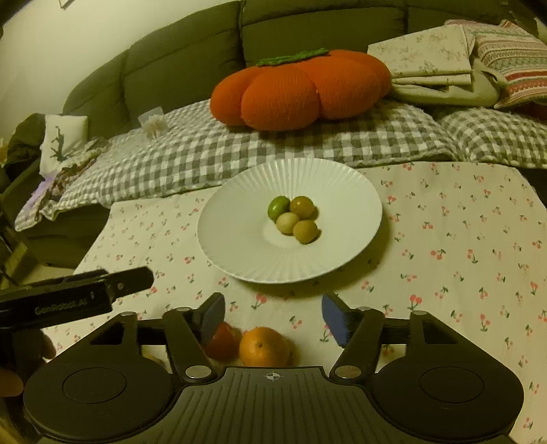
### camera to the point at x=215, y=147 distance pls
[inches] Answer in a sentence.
I'd say 17.1 inches.

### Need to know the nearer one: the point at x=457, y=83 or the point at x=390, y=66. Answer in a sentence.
The point at x=457, y=83 is nearer the lens.

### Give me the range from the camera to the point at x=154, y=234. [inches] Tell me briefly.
15.3 inches.

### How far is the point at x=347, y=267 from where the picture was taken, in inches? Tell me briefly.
Approximately 10.1 inches.

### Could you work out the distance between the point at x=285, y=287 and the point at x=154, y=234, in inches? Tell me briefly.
Roughly 10.1 inches in a straight line.

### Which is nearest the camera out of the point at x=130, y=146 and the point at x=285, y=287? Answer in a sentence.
The nearer one is the point at x=285, y=287.

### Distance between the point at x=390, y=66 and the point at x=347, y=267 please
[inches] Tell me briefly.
20.5 inches

